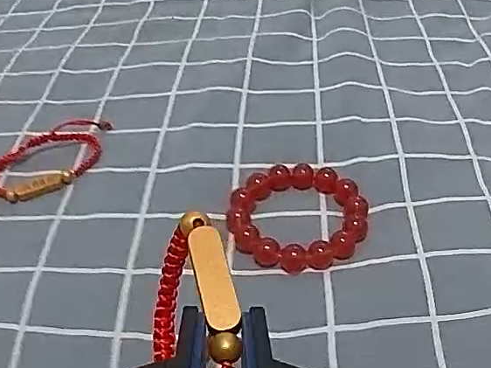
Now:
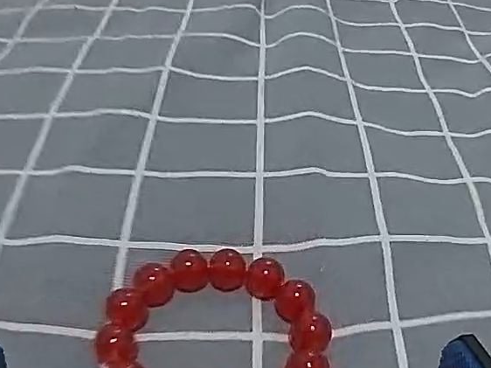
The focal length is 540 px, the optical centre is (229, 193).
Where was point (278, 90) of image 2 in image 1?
[327, 69]
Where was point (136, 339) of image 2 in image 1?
[251, 217]
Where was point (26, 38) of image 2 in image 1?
[141, 42]
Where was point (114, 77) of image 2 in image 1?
[212, 66]
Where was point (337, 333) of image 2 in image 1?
[372, 210]
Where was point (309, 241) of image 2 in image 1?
[353, 159]
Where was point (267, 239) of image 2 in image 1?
[326, 159]
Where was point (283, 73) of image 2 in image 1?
[330, 58]
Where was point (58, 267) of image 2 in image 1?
[195, 182]
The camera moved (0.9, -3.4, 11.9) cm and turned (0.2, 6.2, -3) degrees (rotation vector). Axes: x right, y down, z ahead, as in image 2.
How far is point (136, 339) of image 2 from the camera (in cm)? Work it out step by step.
Same point in image 1: (251, 217)
Lens distortion: too large to triangulate
Depth by eye ~ 17.0 cm
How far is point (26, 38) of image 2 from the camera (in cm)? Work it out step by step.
Same point in image 1: (141, 42)
Lens distortion: too large to triangulate
Depth by eye ~ 29.5 cm
